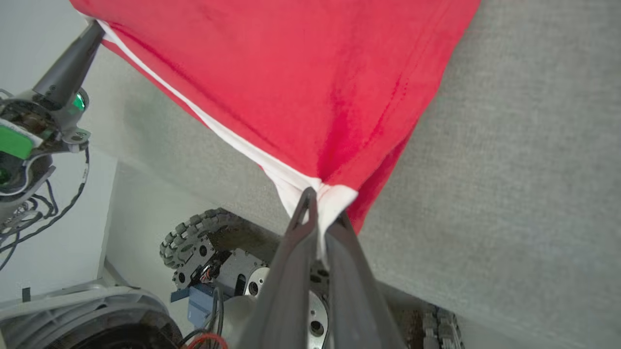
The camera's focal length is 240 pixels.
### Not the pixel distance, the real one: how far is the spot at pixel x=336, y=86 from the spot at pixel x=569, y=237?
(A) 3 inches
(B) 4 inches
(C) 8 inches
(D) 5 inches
D

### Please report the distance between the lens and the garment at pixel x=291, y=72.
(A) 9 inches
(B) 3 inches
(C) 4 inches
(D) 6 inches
D

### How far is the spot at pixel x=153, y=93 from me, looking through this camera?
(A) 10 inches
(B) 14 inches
A

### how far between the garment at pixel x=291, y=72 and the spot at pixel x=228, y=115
2 inches.

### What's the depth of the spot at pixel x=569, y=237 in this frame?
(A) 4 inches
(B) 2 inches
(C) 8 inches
A

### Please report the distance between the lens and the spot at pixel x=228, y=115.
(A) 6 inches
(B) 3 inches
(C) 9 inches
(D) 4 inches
A

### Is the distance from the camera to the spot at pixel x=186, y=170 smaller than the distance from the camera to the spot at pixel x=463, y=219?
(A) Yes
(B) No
B

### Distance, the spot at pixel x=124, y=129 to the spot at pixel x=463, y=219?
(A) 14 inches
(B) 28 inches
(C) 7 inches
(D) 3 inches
A

